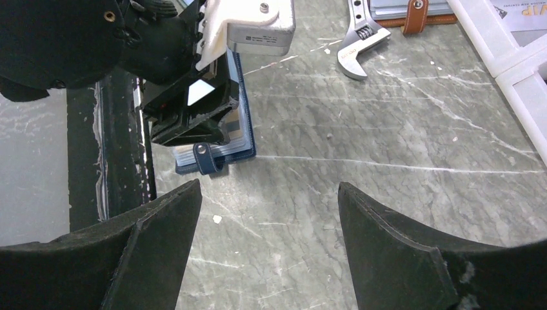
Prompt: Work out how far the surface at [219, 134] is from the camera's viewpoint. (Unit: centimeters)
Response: 28.8 centimeters

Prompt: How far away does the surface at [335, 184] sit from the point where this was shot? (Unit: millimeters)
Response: 306 millimeters

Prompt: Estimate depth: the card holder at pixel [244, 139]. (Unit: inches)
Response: 12.9 inches

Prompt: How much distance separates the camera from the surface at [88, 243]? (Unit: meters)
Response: 0.068 meters

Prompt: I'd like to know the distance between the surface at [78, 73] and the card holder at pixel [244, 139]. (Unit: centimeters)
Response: 21.2 centimeters

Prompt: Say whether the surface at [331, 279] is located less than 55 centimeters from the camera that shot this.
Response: yes

